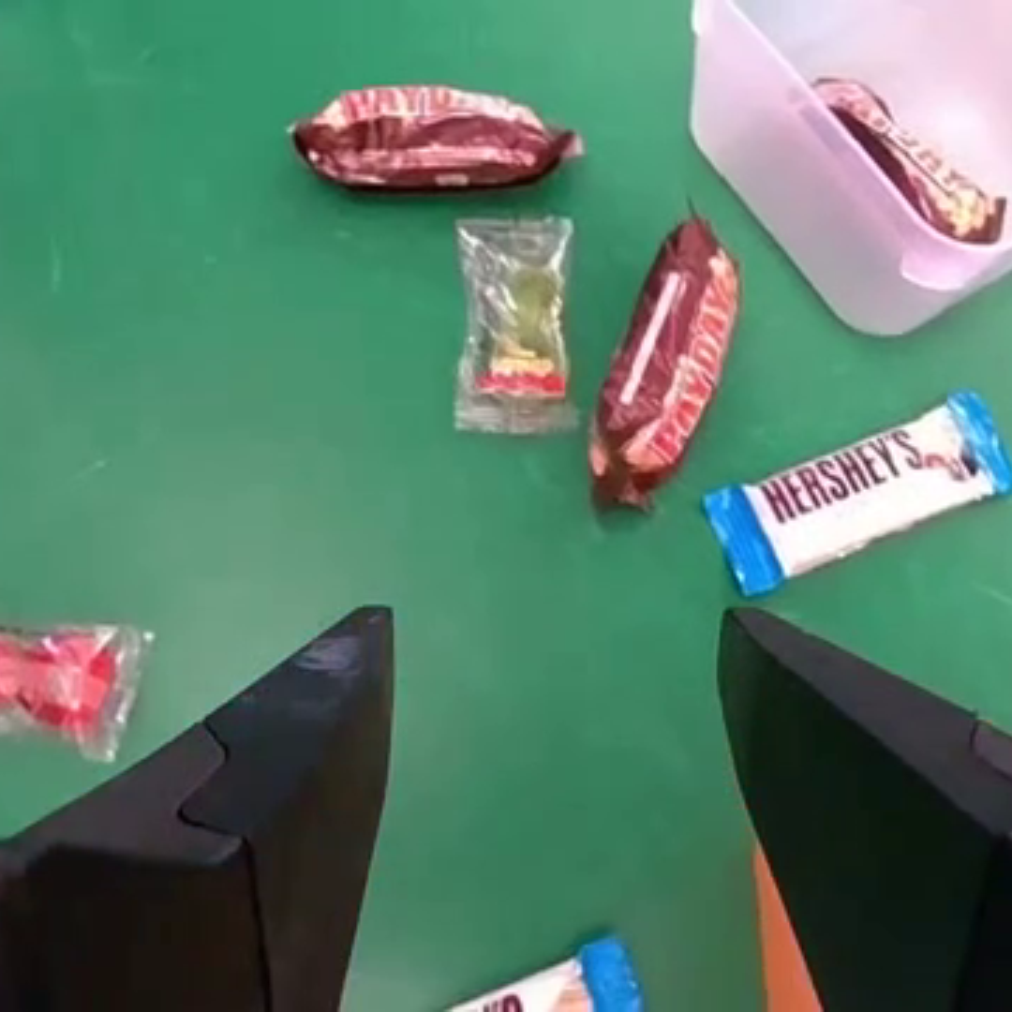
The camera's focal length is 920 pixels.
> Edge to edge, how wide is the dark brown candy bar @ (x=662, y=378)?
Looks like 31 millimeters.
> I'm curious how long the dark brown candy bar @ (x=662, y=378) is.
86 millimeters.
